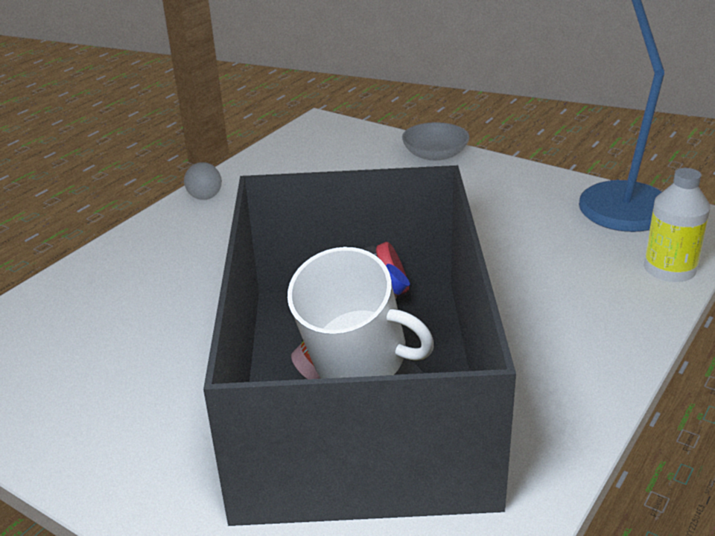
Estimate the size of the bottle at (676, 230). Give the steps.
Physical size ≈ 14.6 cm
Opposite edges: (667, 281), (689, 168)
Size in pixels = √((689 − 667)² + (281 − 168)²) = 115 px
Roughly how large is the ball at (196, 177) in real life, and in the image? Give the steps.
Physical size ≈ 5.5 cm
Opposite edges: (185, 172), (219, 189)
Size in pixels = √((219 − 185)² + (189 − 172)²) = 38 px
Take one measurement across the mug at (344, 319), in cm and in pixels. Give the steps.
Physical size ≈ 8.7 cm
Opposite edges: (304, 341), (393, 294)
Size in pixels = √((393 − 304)² + (341 − 294)²) = 101 px
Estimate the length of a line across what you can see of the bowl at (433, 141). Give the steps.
Physical size ≈ 10.5 cm
Opposite edges: (403, 141), (467, 141)
Size in pixels = 467 − 403 = 64 px
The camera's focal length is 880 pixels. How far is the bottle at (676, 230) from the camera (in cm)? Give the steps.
Depth = focal length × physical size ÷ size in pixels = 880 × 14.6 ÷ 115 = 111.7 cm
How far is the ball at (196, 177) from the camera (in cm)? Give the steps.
Depth = focal length × physical size ÷ size in pixels = 880 × 5.5 ÷ 38 = 127.4 cm
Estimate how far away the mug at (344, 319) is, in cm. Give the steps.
Depth = focal length × physical size ÷ size in pixels = 880 × 8.7 ÷ 101 = 75.8 cm
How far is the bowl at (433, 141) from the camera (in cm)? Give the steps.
Depth = focal length × physical size ÷ size in pixels = 880 × 10.5 ÷ 64 = 144.4 cm
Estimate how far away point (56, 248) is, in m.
3.05
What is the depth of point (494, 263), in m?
1.17
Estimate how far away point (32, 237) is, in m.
3.12
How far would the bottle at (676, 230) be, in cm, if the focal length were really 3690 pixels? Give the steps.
Depth = focal length × physical size ÷ size in pixels = 3690 × 14.6 ÷ 115 = 468.5 cm
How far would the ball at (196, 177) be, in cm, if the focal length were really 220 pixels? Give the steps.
Depth = focal length × physical size ÷ size in pixels = 220 × 5.5 ÷ 38 = 31.8 cm
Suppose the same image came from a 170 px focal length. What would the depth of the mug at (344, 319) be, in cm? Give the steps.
Depth = focal length × physical size ÷ size in pixels = 170 × 8.7 ÷ 101 = 14.6 cm
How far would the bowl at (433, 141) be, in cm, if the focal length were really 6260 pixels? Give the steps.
Depth = focal length × physical size ÷ size in pixels = 6260 × 10.5 ÷ 64 = 1027.0 cm
